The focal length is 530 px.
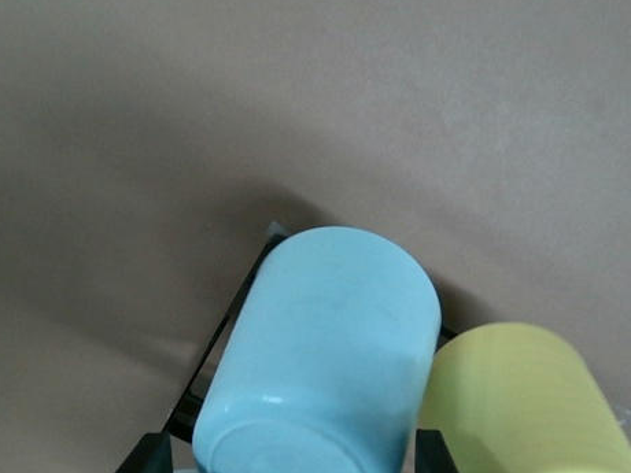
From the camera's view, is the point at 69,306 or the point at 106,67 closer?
the point at 106,67

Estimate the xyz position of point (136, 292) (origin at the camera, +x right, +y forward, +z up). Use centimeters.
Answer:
(-10.0, 29.9, -3.2)

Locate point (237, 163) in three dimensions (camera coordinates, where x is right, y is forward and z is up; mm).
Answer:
(-41, 283, 38)

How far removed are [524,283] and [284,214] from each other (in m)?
0.138

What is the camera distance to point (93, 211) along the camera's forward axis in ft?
0.950

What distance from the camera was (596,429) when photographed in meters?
0.158

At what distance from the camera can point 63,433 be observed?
0.318 m

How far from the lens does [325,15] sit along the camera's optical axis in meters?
0.266

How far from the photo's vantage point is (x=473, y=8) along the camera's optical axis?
0.866 ft

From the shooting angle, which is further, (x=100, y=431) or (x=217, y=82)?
(x=100, y=431)

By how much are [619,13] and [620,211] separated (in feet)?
0.332

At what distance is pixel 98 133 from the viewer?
0.922 ft

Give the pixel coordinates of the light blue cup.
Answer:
[317, 369]

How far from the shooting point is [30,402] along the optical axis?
31.4cm

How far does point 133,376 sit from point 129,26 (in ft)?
0.627

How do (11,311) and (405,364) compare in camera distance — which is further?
(11,311)

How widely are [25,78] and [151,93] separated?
0.214ft

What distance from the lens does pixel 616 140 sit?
27.5 cm
